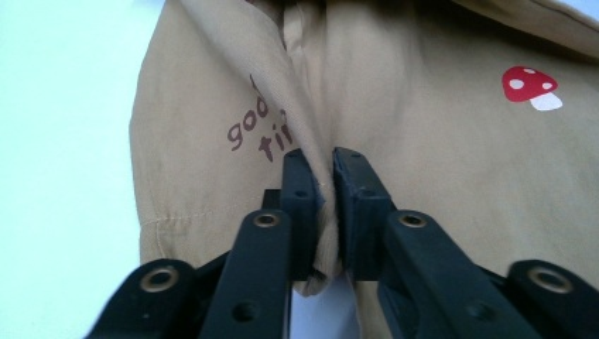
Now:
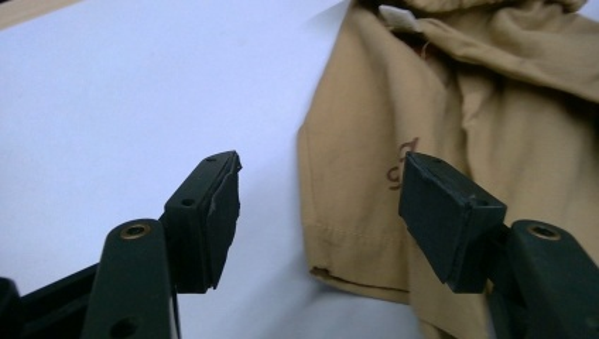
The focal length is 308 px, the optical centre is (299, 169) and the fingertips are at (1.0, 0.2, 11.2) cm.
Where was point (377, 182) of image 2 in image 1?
[219, 148]
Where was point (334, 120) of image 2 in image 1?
[165, 104]
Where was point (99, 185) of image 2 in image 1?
out of view
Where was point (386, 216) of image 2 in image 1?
[231, 181]
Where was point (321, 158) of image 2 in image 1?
[157, 145]
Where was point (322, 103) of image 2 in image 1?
[152, 89]
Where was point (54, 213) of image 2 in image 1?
out of view
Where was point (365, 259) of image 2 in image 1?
[214, 237]
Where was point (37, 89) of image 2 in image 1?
out of view
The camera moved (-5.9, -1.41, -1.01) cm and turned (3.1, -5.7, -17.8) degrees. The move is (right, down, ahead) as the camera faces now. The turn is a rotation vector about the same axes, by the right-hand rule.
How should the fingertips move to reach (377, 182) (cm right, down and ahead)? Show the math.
In image 1: (219, 148)
Lens distortion: small
Without the rotation = (219, 148) rotated by (-3.1, 5.7, 17.8) degrees = (258, 146)
Parallax in x = 258 − 377 = -119 px
Pixels from centre = 258 − 299 = -41 px
Depth = (focal length × move right − pixels from centre × move ahead) / parallax = (308 × (-5.9) − (-41) × (-1.01)) / (-119) = (-1817.2 − 41.41) / (-119) = -1858.61 / (-119) = 15.6 cm
Right of the camera = (x − centre x) × depth / focal length = (377 − 299) × 15.6 / 308 = 4.0 cm
Down from the camera = (y − centre y) × depth / focal length = (182 − 169) × 15.6 / 308 = 0.7 cm
From the fingertips = (right, down, depth) − fingertips = (4.0, 0.7, 15.6) − (1.0, 0.2, 11.2) = (3.0, 0.5, 4.4) cm
Between the fingers? no
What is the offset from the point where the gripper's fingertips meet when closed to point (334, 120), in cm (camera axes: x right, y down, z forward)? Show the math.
In image 1: (165, 104)
Lens distortion: small
Without the rotation = (165, 104) rotated by (-3.1, 5.7, 17.8) degrees = (223, 91)
Parallax in x = 223 − 334 = -111 px
Pixels from centre = 223 − 299 = -76 px
Depth = (focal length × move right − pixels from centre × move ahead) / parallax = (308 × (-5.9) − (-76) × (-1.01)) / (-111) = (-1817.2 − 76.76) / (-111) = -1893.96 / (-111) = 17.1 cm
Right of the camera = (x − centre x) × depth / focal length = (334 − 299) × 17.1 / 308 = 1.9 cm
Down from the camera = (y − centre y) × depth / focal length = (120 − 169) × 17.1 / 308 = -2.7 cm
From the fingertips = (right, down, depth) − fingertips = (1.9, -2.7, 17.1) − (1.0, 0.2, 11.2) = (0.9, -2.9, 5.9) cm
Between the fingers? no
